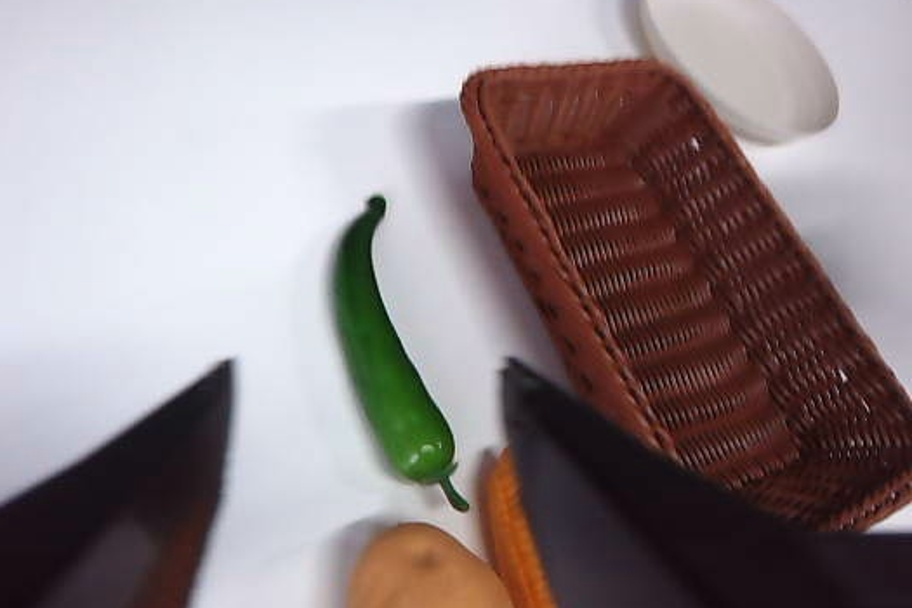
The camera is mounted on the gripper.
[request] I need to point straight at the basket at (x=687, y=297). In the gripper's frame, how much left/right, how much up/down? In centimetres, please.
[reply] Right 19.2 cm, down 13.5 cm.
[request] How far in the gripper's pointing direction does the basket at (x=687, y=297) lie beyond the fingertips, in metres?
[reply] Approximately 0.317 m.
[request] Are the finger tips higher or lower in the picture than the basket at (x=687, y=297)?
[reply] Lower.
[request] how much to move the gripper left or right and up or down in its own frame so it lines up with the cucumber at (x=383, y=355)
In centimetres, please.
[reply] Right 0.7 cm, down 11.4 cm.
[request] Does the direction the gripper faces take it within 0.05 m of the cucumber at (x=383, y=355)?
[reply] No.
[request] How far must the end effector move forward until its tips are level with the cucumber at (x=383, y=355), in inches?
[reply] Approximately 8.3 in.
